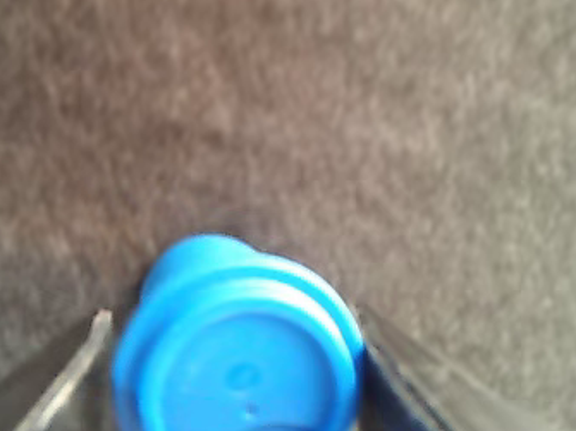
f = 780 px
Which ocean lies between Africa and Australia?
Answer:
The Indian Ocean
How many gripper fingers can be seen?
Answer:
Two gripper fingers can be seen.
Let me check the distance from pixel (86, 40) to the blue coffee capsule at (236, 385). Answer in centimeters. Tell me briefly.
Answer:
The straight-line distance between pixel (86, 40) and the blue coffee capsule at (236, 385) is 6.5 centimetres.
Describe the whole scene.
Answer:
A shiny blue round object with a rim sits at the bottom of the view, between the fingers of a gripper. Behind it is a plain, brownish-grey textured surface. The picture is rather blurry.
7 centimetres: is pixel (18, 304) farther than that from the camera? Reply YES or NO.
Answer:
YES.
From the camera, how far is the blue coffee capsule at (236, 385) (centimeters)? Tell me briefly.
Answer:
Looking through the camera, the blue coffee capsule at (236, 385) is about 11.0 centimetres away.
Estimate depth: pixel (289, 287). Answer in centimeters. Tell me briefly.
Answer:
The range from the camera to pixel (289, 287) is 11.0 centimetres.
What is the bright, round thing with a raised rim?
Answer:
A blue, capsule-like object
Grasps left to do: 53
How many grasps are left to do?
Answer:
There are 53 grasps left to do.
